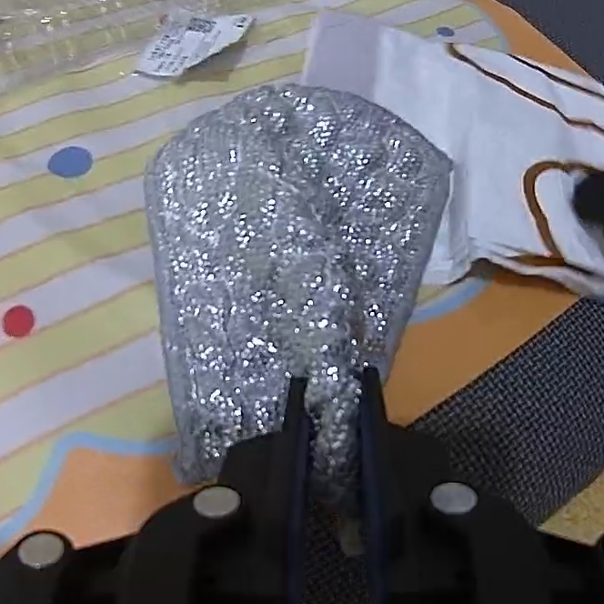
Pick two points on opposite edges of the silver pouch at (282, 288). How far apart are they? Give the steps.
Actual size ≈ 7.2 cm
Endpoints: (154, 272), (415, 305)
Size in the image = sqrt((415 - 154)^2 + (305 - 272)^2) = 263 px
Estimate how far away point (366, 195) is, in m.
0.160
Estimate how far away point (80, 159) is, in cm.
17.1
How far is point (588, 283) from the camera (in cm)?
17.1
